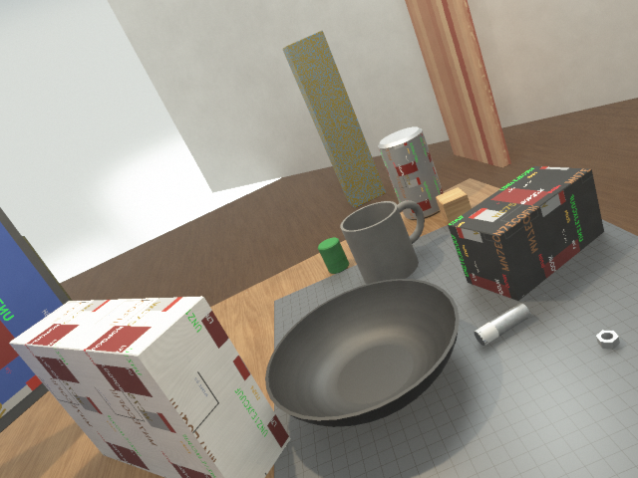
Range to the cylinder at x=333, y=255?
Options: 356 mm | 625 mm | 203 mm | 115 mm
625 mm
How far does the camera sit from the bowl at x=364, y=353?
Options: 254 mm | 452 mm | 143 mm | 802 mm
452 mm
How far off is the nut at x=608, y=339 from the cylinder at x=333, y=255?
Options: 348 mm | 593 mm
348 mm
Which of the nut at x=608, y=339 and the block at x=453, y=204 is at the greater distance from the camera?
Options: the block | the nut
the block
